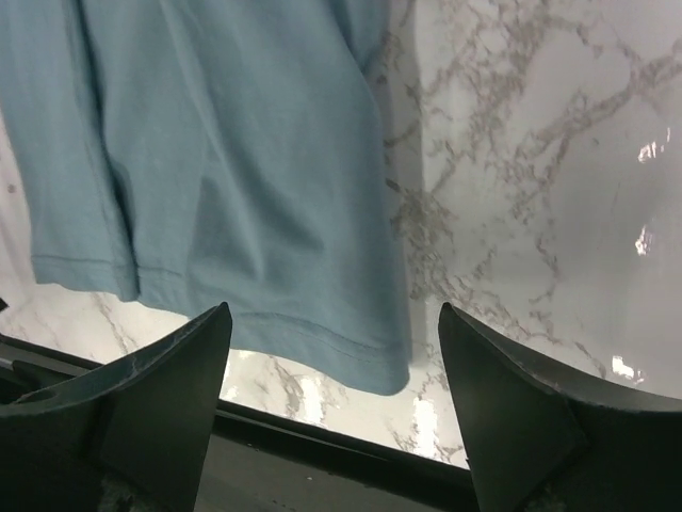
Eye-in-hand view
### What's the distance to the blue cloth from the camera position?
about 21.2 centimeters

